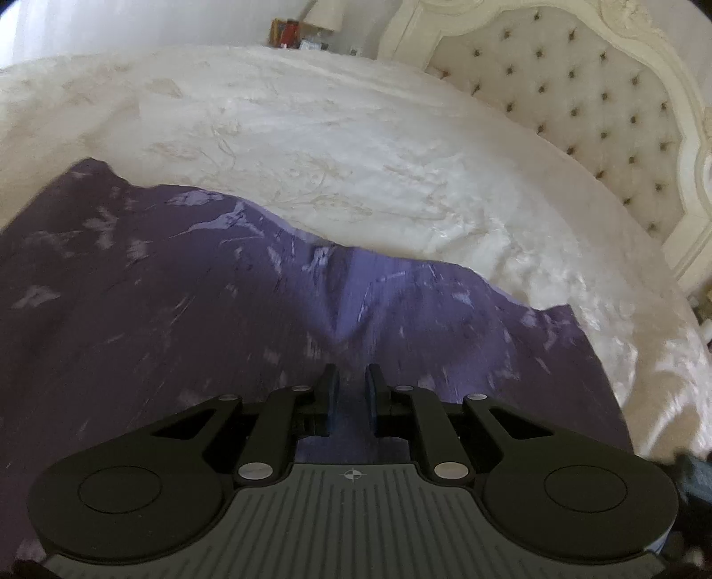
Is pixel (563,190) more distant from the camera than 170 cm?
no
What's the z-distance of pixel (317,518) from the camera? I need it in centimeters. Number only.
5.0
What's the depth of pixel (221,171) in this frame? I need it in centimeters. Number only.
25.8
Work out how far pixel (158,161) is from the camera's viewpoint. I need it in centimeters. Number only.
23.4
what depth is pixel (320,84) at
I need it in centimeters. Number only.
57.8
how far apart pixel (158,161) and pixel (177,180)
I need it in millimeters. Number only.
38
